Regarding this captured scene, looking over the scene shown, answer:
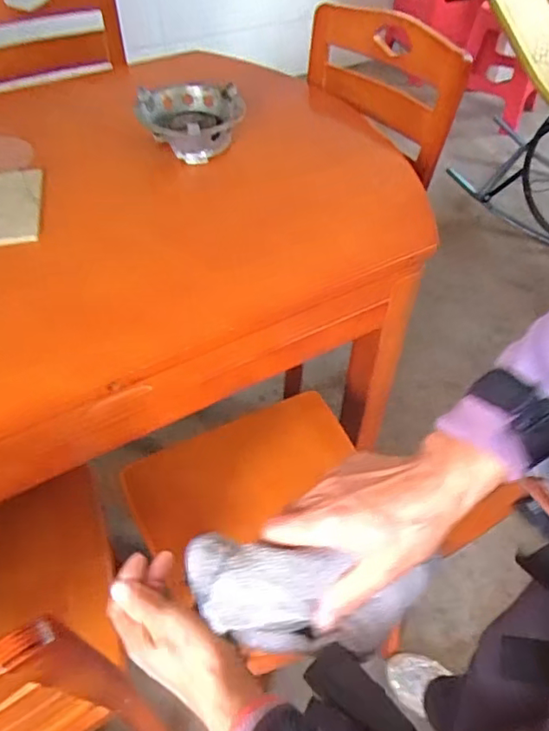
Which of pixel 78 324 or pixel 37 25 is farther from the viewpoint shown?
pixel 37 25

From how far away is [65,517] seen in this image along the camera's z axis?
0.939 m

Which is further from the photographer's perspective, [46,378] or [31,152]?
[31,152]

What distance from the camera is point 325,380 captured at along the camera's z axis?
1629 mm

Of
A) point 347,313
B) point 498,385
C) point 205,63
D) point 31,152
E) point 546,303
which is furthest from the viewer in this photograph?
point 546,303

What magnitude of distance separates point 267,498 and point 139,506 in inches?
8.65

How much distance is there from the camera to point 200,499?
92.7 cm

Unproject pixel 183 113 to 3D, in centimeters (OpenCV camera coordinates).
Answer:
(-17.8, -49.2, 110.4)

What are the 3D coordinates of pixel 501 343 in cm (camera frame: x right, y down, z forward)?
(77.5, -7.3, 189.6)

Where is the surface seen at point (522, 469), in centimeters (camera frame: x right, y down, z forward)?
(15.3, 6.4, 34.1)

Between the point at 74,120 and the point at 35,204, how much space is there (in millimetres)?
350

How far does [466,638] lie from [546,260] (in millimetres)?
1453

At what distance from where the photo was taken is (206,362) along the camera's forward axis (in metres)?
0.827

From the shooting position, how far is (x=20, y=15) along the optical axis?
146.8 cm

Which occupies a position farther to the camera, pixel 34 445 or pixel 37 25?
pixel 37 25

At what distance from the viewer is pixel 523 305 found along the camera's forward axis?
6.488 feet

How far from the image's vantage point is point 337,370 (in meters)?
1.625

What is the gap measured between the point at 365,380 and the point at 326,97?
65.9 cm

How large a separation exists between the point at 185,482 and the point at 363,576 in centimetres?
60.5

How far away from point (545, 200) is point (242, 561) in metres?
2.202

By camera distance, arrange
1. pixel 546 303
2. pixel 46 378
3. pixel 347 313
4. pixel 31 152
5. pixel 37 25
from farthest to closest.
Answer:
pixel 546 303 → pixel 37 25 → pixel 31 152 → pixel 347 313 → pixel 46 378

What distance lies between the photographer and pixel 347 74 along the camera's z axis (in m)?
1.311

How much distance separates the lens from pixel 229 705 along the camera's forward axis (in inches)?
12.63
